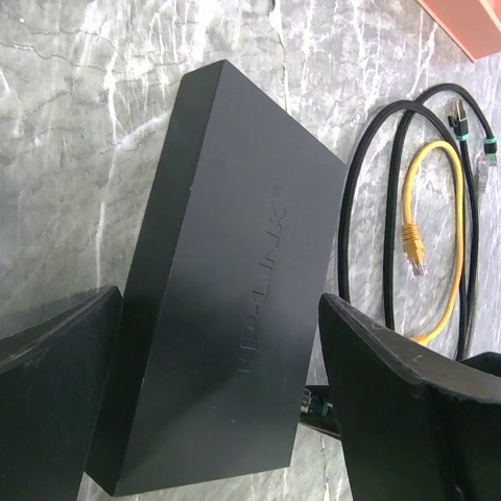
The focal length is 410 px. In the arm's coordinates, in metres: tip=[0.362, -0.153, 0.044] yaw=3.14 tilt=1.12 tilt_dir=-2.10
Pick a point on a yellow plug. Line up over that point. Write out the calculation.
Yellow plug: at (413, 245)
Spot straight below the gripper: (210, 300)
Error right in the picture ~ 0.243 m
Error up in the picture ~ 0.028 m
Picture right, in the arm's axes = (cos(yaw), sin(yaw)) = (cos(3.14), sin(3.14)) = (-1.000, 0.002)
Picture up, in the arm's axes = (-sin(yaw), cos(yaw)) = (-0.002, -1.000)
Move = error right * picture right + error up * picture up = 0.243 * (-1.000, 0.002) + 0.028 * (-0.002, -1.000) = (-0.243, -0.028) m
Goal = tip + move = (0.362, -0.153) + (-0.243, -0.028) = (0.119, -0.181) m
Distance to move = sqrt((-0.243)**2 + (-0.028)**2) = 0.245 m
Lined up before the move (within 0.02 m)? 0.245 >= 0.02, so no
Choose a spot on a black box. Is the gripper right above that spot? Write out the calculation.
Black box: at (225, 286)
Spot straight below the gripper: (210, 300)
Error right in the picture ~ 0.008 m
Error up in the picture ~ 0.005 m
Picture right, in the arm's axes = (cos(yaw), sin(yaw)) = (cos(3.14), sin(3.14)) = (-1.000, 0.002)
Picture up, in the arm's axes = (-sin(yaw), cos(yaw)) = (-0.002, -1.000)
Move = error right * picture right + error up * picture up = 0.008 * (-1.000, 0.002) + 0.005 * (-0.002, -1.000) = (-0.008, -0.005) m
Goal = tip + move = (0.362, -0.153) + (-0.008, -0.005) = (0.354, -0.158) m
Distance to move = sqrt((-0.008)**2 + (-0.005)**2) = 0.009 m
Lined up (within 0.02 m)? 0.009 < 0.02, so yes
